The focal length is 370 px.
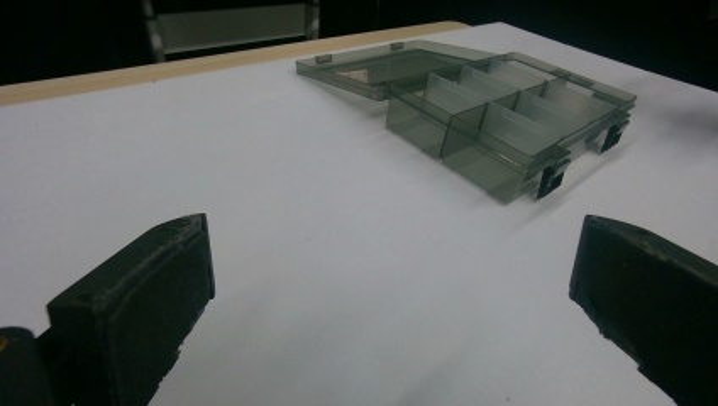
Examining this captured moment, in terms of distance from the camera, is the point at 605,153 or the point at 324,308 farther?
the point at 605,153

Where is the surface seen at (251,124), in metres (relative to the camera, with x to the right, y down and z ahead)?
(-0.091, -0.067, 0.309)

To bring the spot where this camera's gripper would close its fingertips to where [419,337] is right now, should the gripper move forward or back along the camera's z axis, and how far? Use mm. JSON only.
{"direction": "forward", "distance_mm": 65}

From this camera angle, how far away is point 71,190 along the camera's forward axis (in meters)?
0.231

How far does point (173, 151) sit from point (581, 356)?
287mm

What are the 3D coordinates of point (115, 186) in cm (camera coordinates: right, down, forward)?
(-15.8, -1.1, 23.7)

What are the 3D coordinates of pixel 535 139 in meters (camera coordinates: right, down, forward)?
(0.130, -0.047, 0.269)

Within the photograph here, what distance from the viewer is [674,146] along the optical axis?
0.360 metres

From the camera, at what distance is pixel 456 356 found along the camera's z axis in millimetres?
173

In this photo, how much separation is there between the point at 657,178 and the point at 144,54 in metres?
1.652

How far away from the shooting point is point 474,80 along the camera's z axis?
344 millimetres

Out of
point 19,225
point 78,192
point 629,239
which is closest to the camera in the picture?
point 629,239

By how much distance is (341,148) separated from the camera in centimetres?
29.5

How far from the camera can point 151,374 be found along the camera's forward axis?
0.063 metres

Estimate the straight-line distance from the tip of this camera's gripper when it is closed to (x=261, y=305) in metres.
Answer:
0.101

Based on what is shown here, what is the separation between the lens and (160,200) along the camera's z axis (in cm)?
23.2

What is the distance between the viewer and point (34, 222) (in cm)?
20.8

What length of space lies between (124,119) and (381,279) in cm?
24.9

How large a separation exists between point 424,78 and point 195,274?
0.290m

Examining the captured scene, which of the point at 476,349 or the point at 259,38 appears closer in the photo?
the point at 476,349

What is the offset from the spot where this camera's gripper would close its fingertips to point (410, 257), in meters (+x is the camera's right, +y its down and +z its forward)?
(0.021, 0.025, 0.103)

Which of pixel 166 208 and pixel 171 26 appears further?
pixel 171 26

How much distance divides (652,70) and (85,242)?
2.434 feet

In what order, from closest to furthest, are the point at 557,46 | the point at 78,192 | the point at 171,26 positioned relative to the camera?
the point at 78,192 < the point at 557,46 < the point at 171,26

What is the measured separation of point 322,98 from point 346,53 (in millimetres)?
125

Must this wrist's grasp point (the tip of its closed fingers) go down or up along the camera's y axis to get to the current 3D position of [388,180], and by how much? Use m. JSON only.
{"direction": "up", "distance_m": 0.024}

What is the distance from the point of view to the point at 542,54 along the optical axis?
0.536 metres
